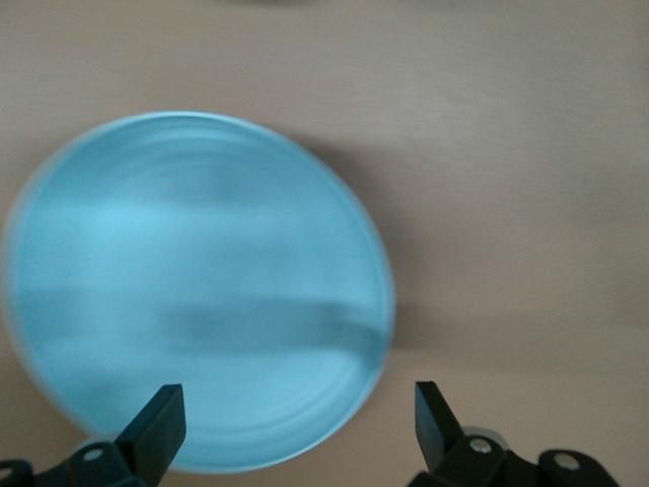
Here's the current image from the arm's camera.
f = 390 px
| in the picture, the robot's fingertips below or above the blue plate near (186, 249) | Below |
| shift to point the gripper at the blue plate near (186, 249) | Left by 6.7 centimetres, up by 5.1 centimetres |
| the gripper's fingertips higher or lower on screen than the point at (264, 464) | Higher |
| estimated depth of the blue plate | 21.7 centimetres |
